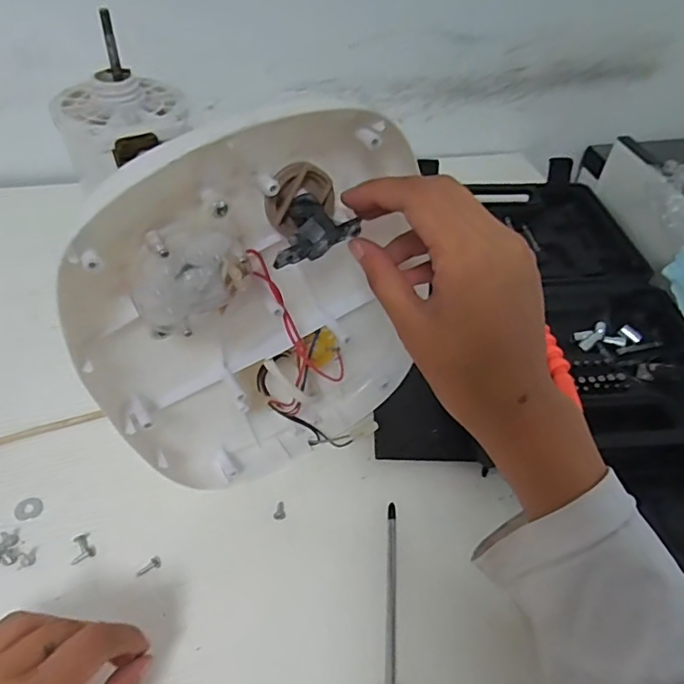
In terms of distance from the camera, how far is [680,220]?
466 millimetres

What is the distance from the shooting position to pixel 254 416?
37.3 centimetres

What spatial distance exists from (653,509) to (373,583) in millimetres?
201

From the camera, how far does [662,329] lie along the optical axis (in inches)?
18.03

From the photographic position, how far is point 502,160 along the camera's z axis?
2.373 feet

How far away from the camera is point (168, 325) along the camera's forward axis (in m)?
0.248

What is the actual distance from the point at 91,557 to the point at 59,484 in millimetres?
62

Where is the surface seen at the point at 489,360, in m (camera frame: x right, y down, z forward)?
(0.064, 0.008, 0.234)

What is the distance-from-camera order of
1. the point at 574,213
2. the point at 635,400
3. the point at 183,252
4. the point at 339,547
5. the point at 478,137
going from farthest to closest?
the point at 478,137 → the point at 574,213 → the point at 635,400 → the point at 339,547 → the point at 183,252

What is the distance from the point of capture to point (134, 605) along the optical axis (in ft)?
1.000

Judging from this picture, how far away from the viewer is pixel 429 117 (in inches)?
27.29

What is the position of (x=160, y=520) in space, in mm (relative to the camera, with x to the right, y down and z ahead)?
(-116, 115, 344)

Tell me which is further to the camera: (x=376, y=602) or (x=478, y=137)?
(x=478, y=137)

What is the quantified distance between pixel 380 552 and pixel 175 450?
0.142 meters

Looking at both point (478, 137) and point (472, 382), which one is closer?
point (472, 382)

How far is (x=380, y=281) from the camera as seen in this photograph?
264 millimetres

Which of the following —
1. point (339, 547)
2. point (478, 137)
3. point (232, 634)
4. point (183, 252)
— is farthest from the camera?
point (478, 137)

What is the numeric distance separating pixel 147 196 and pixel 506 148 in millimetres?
594

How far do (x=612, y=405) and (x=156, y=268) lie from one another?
0.318m

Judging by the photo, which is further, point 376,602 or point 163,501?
point 163,501

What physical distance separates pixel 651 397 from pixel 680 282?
0.124 m

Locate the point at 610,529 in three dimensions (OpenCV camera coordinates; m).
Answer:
(0.117, 0.082, 0.226)

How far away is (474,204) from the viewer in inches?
9.67
